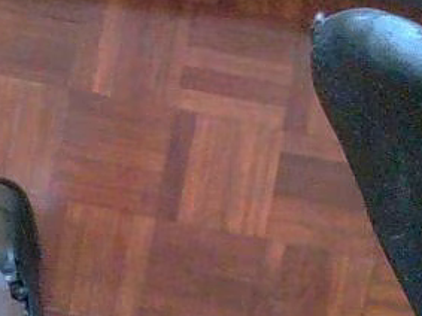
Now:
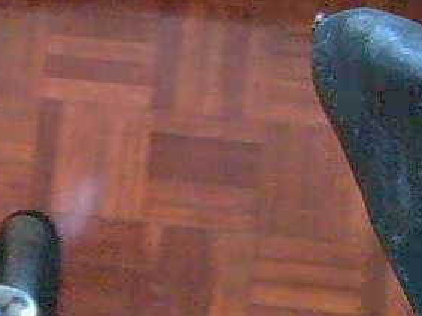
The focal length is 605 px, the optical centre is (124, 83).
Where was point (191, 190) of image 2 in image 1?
[316, 211]
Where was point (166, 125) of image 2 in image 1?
[296, 146]
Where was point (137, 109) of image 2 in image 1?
[269, 128]
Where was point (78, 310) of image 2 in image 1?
out of view
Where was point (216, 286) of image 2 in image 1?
[333, 306]
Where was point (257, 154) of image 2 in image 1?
hidden
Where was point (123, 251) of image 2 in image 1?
[244, 265]
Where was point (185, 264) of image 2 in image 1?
[304, 282]
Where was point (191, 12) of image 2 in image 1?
hidden
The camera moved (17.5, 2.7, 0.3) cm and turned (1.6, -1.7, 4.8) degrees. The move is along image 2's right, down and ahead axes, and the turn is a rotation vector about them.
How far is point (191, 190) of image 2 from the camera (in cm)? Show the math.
In image 1: (316, 211)
Lens distortion: small
Without the rotation = (316, 211) rotated by (-1.6, 1.7, -4.8) degrees = (348, 213)
Parallax in x = 348 - 191 = 157 px
Pixels from centre = 348 - 124 = 224 px
Depth = (focal length * move right - pixels from centre * move ahead) / parallax = (605 * 17.5 - 224 * 0.3) / 157 = (10587.5 - 67.2) / 157 = 10520.3 / 157 = 67.0 cm
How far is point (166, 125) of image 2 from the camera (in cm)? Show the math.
In image 1: (296, 146)
Lens distortion: small
Without the rotation = (296, 146) rotated by (-1.6, 1.7, -4.8) degrees = (322, 148)
Parallax in x = 322 - 166 = 156 px
Pixels from centre = 322 - 124 = 198 px
Depth = (focal length * move right - pixels from centre * move ahead) / parallax = (605 * 17.5 - 198 * 0.3) / 156 = (10587.5 - 59.4) / 156 = 10528.1 / 156 = 67.5 cm
